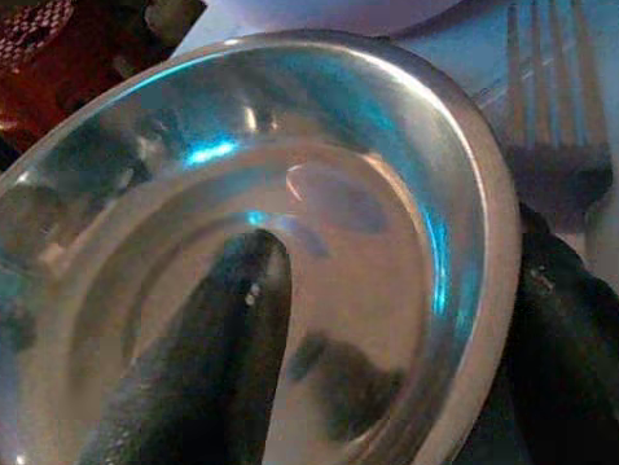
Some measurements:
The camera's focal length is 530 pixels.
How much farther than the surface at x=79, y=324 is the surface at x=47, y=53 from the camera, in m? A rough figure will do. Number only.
0.75
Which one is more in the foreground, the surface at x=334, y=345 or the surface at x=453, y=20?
surface at x=334, y=345
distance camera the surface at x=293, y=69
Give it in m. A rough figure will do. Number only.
0.15
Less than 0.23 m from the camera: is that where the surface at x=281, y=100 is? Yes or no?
yes
